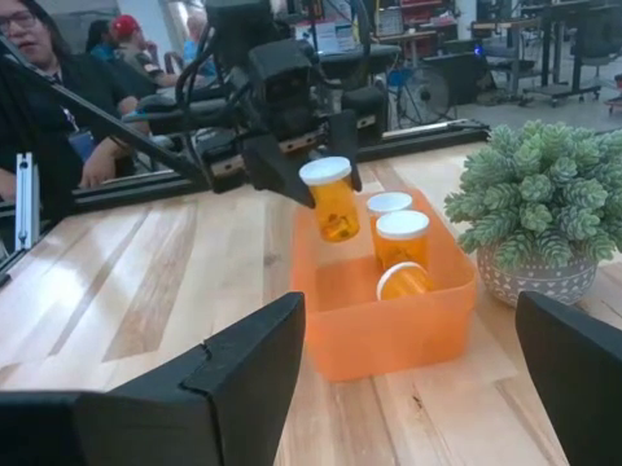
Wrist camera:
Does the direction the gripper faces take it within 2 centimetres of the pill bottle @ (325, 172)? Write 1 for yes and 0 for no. 0
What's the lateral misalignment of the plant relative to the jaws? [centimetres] Close to 12 centimetres to the right.
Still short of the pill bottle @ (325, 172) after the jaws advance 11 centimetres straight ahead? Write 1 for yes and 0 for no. 1
